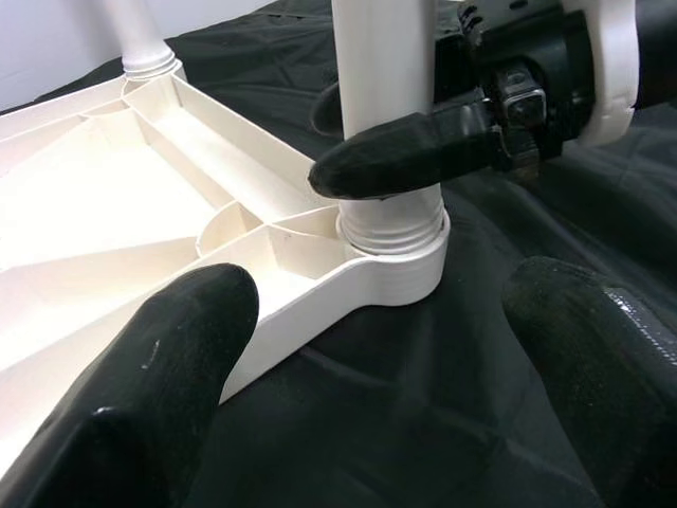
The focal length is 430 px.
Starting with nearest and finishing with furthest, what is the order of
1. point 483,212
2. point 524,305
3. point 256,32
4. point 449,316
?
point 524,305
point 449,316
point 483,212
point 256,32

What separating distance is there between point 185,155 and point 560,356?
24.5cm

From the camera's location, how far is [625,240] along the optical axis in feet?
0.678

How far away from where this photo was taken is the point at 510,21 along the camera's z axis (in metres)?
0.117

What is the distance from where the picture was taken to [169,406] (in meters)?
0.060

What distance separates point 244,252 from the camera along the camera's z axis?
0.604 feet

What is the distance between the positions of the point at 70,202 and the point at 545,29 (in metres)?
0.271

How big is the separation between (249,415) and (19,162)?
9.61 inches

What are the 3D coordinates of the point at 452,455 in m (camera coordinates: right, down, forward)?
(0.038, 0.070, 0.147)

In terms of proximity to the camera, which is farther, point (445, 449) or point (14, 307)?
point (14, 307)

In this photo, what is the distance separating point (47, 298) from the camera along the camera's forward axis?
191 mm

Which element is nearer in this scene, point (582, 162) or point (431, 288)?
point (431, 288)

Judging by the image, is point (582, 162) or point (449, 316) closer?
point (449, 316)

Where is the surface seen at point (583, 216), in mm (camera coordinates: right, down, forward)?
(125, -19, 220)

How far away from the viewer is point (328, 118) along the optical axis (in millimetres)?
205

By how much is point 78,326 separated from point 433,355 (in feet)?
0.430

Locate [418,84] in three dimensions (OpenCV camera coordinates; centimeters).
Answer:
(2.5, -5.5, 14.1)

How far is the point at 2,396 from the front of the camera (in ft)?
0.428

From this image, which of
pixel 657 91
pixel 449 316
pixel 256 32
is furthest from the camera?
pixel 256 32

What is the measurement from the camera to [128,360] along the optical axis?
0.197 feet

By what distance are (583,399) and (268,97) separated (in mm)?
336

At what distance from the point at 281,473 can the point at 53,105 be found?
280 mm

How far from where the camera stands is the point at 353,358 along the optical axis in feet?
0.570
